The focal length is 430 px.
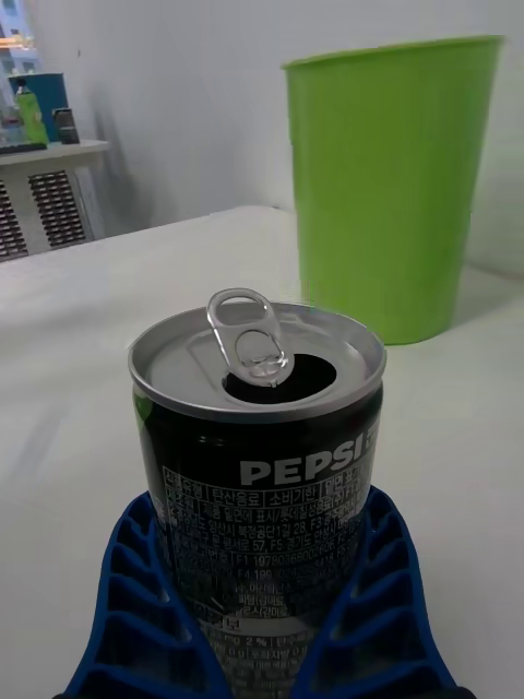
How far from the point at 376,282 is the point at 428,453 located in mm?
147

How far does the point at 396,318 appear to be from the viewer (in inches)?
14.29

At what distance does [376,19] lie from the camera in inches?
20.73

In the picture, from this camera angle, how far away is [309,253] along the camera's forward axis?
38.0cm

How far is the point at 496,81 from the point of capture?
431mm

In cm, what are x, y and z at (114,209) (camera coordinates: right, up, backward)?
(-73.3, 73.5, -218.6)

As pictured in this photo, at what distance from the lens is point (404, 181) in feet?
1.008

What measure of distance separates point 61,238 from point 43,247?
167.9 cm

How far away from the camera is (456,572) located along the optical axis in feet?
0.658

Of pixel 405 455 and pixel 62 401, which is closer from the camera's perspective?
pixel 405 455

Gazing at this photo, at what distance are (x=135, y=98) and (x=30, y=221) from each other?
1.740 ft

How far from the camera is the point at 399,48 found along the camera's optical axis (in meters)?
0.261

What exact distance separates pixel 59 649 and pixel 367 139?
34.2cm

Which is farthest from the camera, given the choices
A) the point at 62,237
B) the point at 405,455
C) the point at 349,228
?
the point at 62,237

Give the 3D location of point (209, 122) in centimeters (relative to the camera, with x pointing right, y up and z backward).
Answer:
(-11.4, 54.2, -100.4)

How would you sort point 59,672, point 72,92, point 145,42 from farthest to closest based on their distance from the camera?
point 72,92 → point 145,42 → point 59,672

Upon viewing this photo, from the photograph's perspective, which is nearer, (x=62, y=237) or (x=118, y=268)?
(x=118, y=268)

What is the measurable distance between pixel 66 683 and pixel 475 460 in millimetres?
238

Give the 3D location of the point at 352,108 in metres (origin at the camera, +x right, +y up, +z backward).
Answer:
(0.064, 0.166, -0.288)

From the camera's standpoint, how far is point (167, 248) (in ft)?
2.273

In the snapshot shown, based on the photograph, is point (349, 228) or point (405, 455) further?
point (349, 228)

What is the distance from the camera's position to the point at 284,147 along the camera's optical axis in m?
0.781

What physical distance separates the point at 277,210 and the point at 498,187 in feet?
1.499
